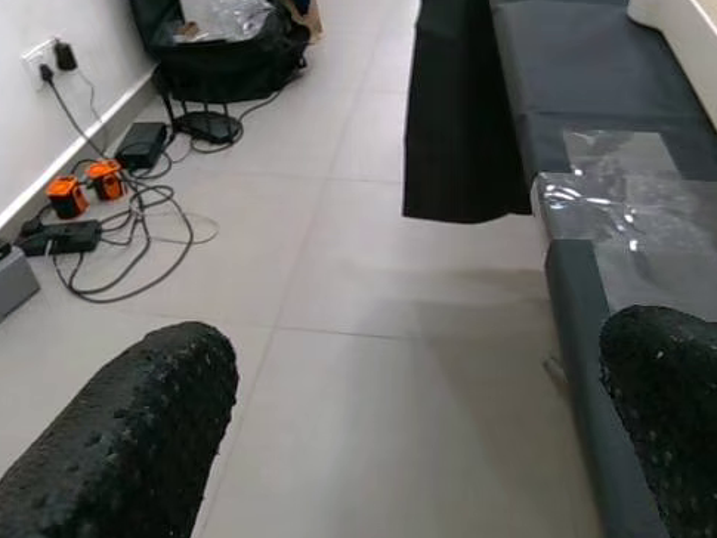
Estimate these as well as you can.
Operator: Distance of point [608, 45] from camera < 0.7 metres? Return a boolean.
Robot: true
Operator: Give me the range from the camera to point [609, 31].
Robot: 0.435 metres
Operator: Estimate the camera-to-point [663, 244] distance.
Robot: 0.253 metres
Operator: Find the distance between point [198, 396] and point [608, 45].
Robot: 0.424 metres
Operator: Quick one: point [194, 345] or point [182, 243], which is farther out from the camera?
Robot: point [182, 243]
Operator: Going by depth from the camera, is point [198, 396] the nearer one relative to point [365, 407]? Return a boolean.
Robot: true
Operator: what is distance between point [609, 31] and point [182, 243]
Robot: 1.114 metres
